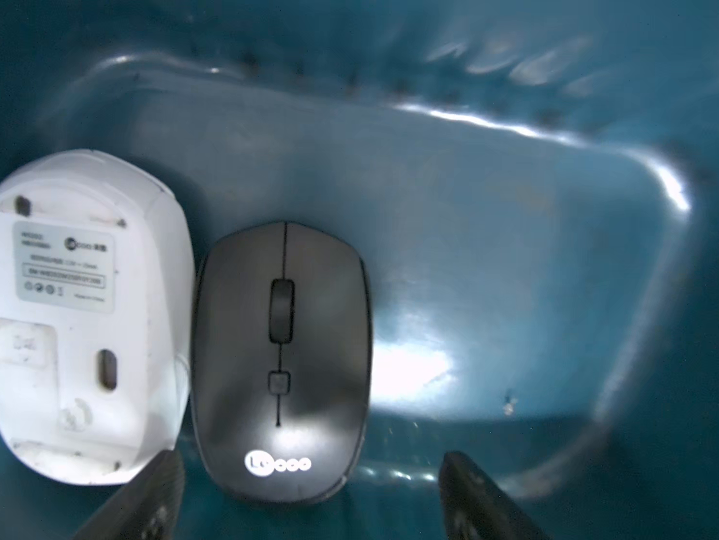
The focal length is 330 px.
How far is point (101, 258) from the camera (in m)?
0.08
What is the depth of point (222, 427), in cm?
9.3
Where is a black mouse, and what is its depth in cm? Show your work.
Pixel: (283, 316)
Endpoints: (192, 358), (370, 366)
Size in the image = √((370 − 192)² + (366 − 358)²) = 178 px
Physical size ≈ 5.2 cm
Depth = focal length × physical size / size in the image = 330 × 5.2 / 178 = 9.6 cm
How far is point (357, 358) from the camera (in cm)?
9.5
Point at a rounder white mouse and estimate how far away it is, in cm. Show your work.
Pixel: (86, 261)
Endpoints: (87, 150), (87, 484)
Size in the image = 484 − 150 = 334 px
Physical size ≈ 8.6 cm
Depth = focal length × physical size / size in the image = 330 × 8.6 / 334 = 8.5 cm
